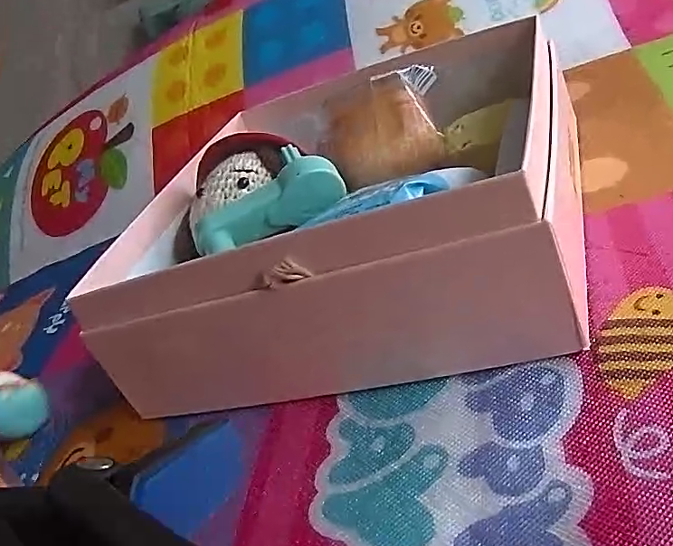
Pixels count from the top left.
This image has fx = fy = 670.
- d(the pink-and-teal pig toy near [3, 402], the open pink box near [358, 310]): 21cm
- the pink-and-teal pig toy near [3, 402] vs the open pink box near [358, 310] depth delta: 9cm
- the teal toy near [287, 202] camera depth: 28cm
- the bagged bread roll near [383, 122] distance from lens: 32cm
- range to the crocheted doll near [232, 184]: 31cm
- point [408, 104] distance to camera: 32cm
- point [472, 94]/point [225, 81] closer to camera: Point [472, 94]
